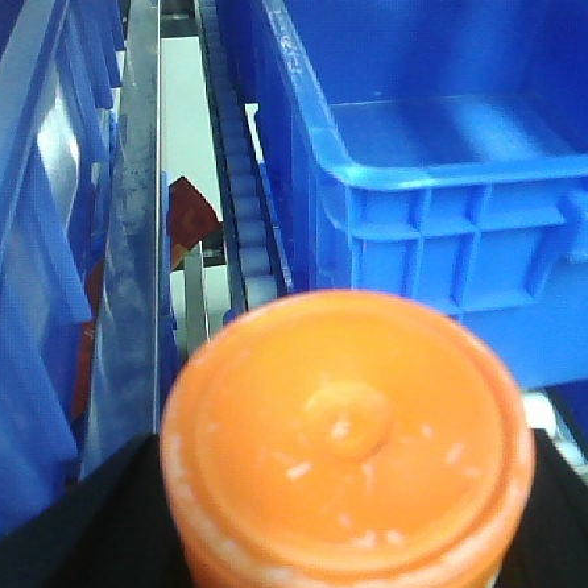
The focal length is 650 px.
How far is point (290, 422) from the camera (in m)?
0.086
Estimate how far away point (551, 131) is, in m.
0.640
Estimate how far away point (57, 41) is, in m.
0.364
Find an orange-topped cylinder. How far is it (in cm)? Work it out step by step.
Position in the image: (346, 450)
Endpoints: (161, 461), (534, 461)
Span in the image = 534 − 161 = 373 px
Actual span ≈ 4.8 cm
Distance from the camera = focal length × actual span ÷ span in the image = 650 × 4.8 ÷ 373 = 8.4 cm
